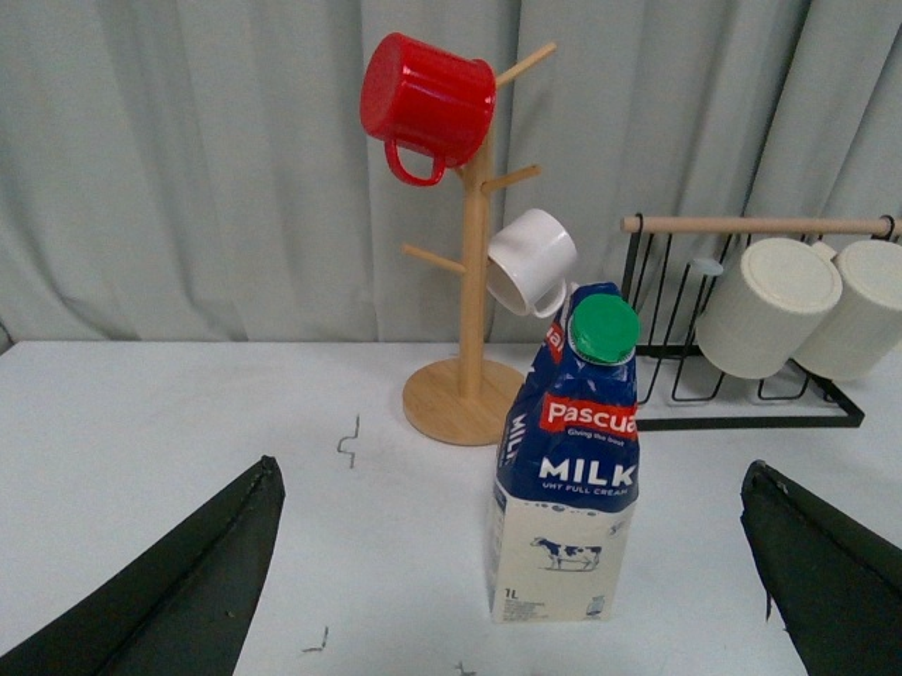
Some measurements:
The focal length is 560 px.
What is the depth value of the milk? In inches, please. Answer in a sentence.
The distance between the camera and the milk comes out to 10.7 in.
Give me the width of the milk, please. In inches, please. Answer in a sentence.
To fit around the milk, the fingers should spread 2.9 in.
